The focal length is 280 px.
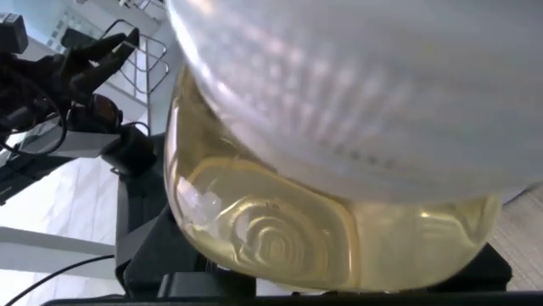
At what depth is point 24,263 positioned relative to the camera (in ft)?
4.800

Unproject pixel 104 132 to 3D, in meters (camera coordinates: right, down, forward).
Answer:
(-0.327, -0.038, 0.543)

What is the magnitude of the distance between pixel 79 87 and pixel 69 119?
0.245ft

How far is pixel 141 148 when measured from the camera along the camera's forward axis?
0.626 meters

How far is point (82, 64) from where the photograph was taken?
474 millimetres

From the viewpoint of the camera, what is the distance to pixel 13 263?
1460 millimetres

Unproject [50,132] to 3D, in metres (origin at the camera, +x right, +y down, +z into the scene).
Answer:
(-0.386, -0.034, 0.482)

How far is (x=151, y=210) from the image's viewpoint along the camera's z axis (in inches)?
21.93

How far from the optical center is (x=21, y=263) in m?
1.462

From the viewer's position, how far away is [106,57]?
0.498 m

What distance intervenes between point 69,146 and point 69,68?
0.454 feet

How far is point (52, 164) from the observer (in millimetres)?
513

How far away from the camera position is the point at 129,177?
0.646 meters

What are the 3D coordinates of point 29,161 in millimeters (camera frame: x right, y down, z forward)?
(-434, 17, 494)

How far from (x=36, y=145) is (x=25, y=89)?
9.9 centimetres

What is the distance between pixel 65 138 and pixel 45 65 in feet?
0.403
